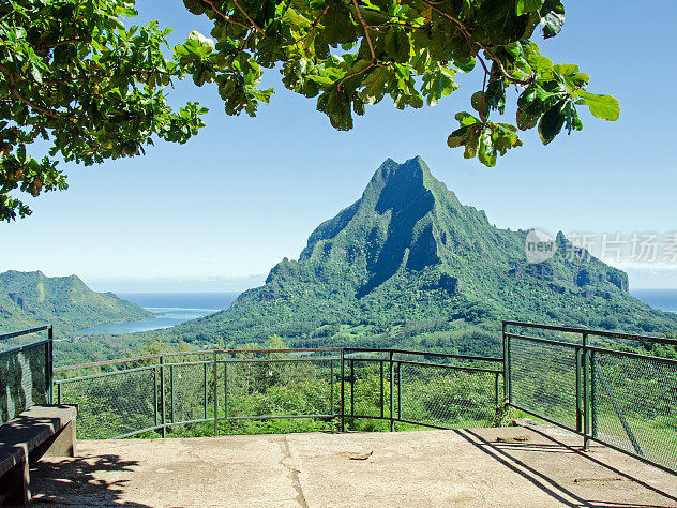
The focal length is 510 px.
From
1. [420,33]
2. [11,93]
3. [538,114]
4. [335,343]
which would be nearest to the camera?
[538,114]

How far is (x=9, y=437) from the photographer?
12.5 feet

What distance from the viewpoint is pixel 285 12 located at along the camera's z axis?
110 inches

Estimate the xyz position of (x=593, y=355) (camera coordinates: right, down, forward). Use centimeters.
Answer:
(241, 96, 482)

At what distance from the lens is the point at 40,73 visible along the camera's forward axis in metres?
3.75

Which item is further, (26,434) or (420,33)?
(26,434)

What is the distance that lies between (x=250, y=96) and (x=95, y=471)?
11.4ft

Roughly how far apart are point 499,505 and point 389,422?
391cm

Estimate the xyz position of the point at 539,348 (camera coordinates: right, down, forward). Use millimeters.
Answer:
(2163, 1021, 5490)

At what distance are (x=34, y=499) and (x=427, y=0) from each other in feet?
13.9

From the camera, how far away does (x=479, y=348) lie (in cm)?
4708

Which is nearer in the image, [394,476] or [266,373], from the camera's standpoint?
[394,476]

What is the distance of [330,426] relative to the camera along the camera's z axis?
23.8ft

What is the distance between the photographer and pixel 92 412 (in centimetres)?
712

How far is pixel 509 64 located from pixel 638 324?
7801 cm

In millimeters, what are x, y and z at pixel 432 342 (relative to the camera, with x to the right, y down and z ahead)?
(10184, 9598, 55255)

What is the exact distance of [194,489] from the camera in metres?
4.07

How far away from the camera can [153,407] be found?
6567mm

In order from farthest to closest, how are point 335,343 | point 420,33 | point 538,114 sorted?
point 335,343 → point 420,33 → point 538,114

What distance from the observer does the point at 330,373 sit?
22.7ft

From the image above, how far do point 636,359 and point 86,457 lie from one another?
508 centimetres

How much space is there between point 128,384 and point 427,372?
4075 millimetres

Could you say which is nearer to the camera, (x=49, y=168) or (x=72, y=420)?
(x=72, y=420)
